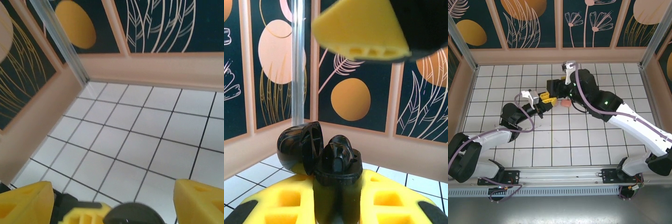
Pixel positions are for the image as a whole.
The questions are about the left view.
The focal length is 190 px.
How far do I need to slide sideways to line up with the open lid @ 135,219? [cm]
right by 1.7 centimetres
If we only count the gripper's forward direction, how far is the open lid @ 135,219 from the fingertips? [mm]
roughly 20 millimetres
